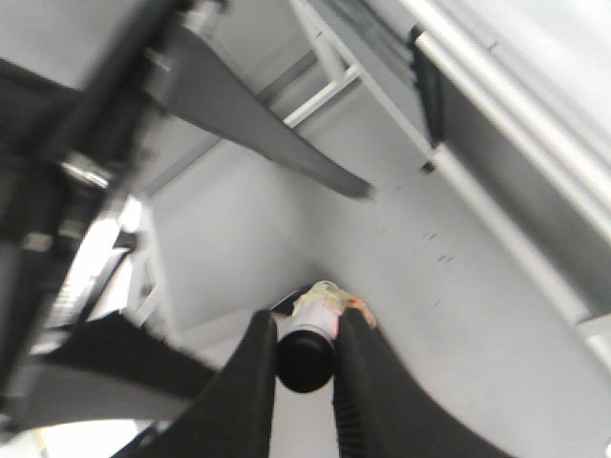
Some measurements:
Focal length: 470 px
> Which is nearer to the camera, would you say: the spot at 119,70 or the spot at 197,147?
the spot at 119,70
> Which is nearer to the camera, would you say: the spot at 211,199 or the spot at 457,398?
the spot at 457,398
> Which is nearer to the camera, would you say: the spot at 411,312 or the spot at 115,130?
the spot at 115,130
> Distance of the spot at 459,271 from the lens? Use cm.
about 103.8 centimeters
> Please determine how far apart the spot at 459,271 and the spot at 411,312 are. Use cm.
about 14.0 centimeters
